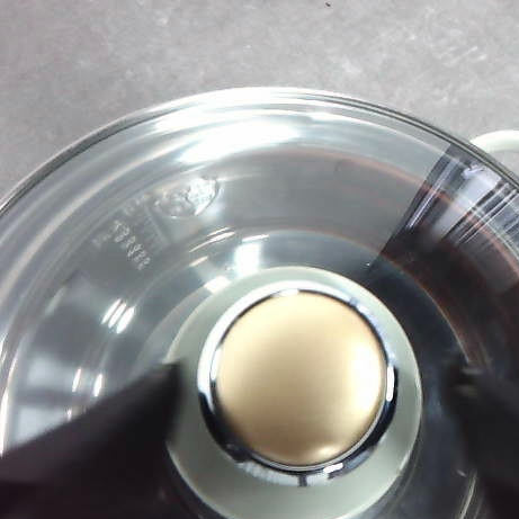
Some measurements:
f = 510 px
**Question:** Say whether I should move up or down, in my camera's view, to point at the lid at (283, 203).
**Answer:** up

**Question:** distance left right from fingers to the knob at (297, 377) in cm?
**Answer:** left by 0.4

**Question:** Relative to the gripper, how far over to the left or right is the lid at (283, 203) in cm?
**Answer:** left by 1.3

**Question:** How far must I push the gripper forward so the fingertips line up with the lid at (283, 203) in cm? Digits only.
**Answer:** 10.1

